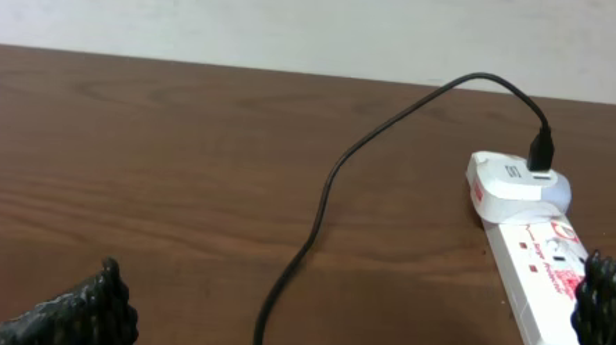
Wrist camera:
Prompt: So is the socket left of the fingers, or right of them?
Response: Right

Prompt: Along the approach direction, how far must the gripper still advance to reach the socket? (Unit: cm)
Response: Around 17.3cm

